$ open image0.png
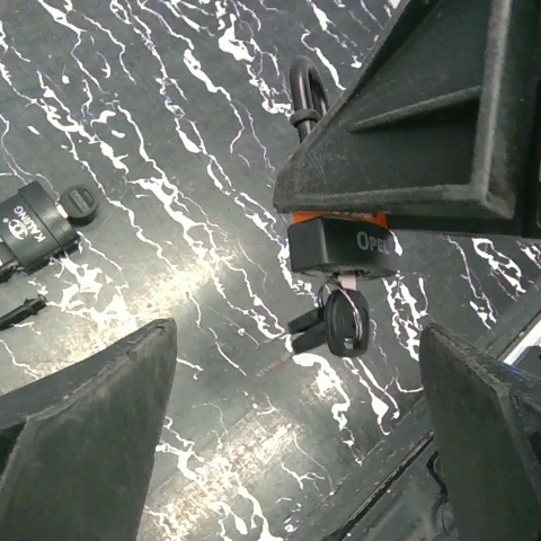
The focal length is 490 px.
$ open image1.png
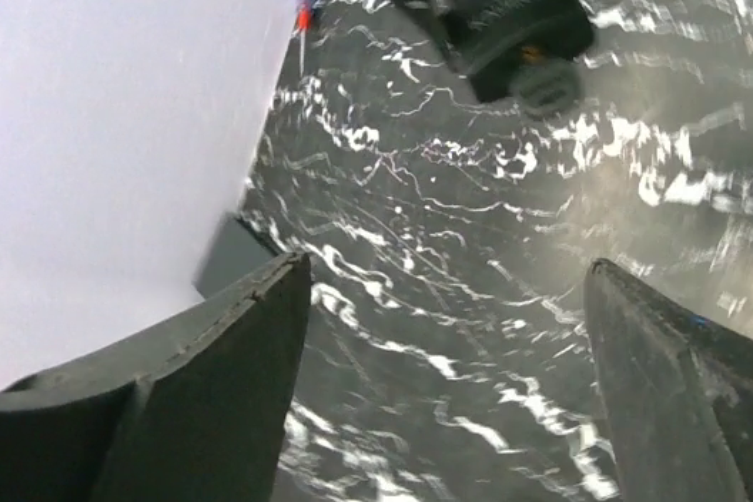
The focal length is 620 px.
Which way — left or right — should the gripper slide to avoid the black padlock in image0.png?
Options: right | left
right
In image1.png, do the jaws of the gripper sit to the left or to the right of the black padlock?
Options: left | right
left
